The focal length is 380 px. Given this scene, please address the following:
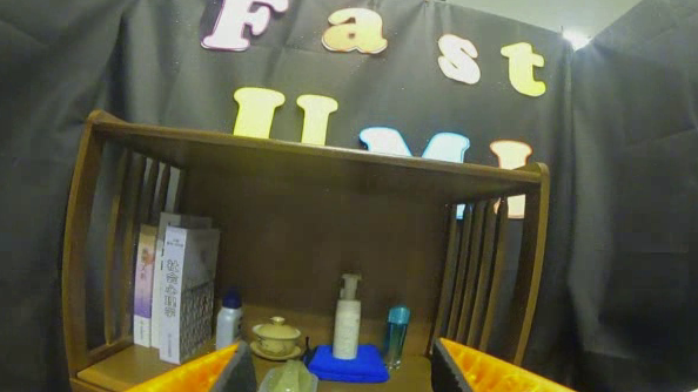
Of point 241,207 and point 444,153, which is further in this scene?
point 444,153

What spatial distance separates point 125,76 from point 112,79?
0.232 feet

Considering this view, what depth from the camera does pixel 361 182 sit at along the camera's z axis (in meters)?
0.595

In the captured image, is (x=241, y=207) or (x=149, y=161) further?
(x=241, y=207)

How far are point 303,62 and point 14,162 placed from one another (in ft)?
3.198

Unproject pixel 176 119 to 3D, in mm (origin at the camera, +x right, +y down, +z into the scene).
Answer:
(-553, -280, 1127)

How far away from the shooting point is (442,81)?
1.239m

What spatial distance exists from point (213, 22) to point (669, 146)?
5.197ft

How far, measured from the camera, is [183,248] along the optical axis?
50.9 centimetres

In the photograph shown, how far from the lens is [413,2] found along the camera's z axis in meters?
1.346

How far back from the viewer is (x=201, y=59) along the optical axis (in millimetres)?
1184

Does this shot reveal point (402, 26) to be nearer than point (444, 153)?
No

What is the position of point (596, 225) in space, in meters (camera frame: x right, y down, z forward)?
(0.778, 0.116, 1.030)

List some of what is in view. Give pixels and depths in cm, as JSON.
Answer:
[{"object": "blue cloth", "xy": [353, 370], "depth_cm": 55.6}, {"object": "pump bottle", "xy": [347, 317], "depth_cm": 63.5}, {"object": "small white bottle", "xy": [228, 320], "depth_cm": 57.8}, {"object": "teal bottle", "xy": [396, 333], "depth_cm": 62.4}, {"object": "top shelf", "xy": [308, 155], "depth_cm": 42.0}, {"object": "small dish", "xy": [289, 385], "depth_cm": 43.8}]

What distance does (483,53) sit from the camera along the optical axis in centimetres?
129.9

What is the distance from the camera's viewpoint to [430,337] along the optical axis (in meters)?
0.715

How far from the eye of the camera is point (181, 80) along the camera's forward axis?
1.160 m

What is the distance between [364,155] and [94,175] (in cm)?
33.3
